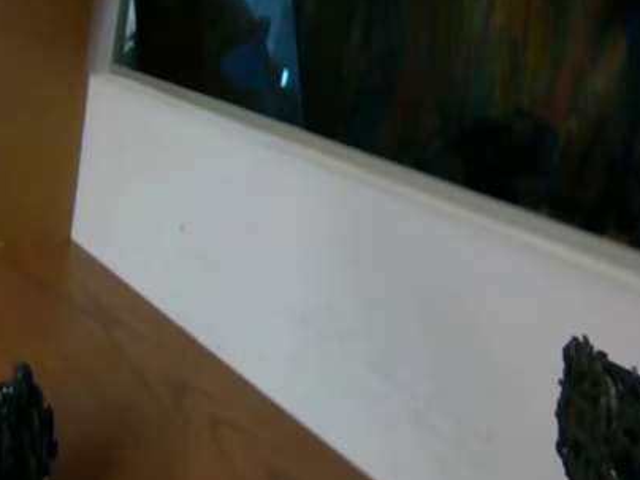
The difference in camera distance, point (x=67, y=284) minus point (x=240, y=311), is 5 inches.
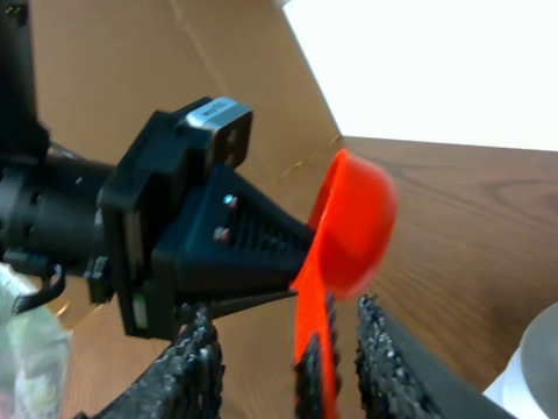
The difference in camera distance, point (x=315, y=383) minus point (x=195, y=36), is -30 inches.
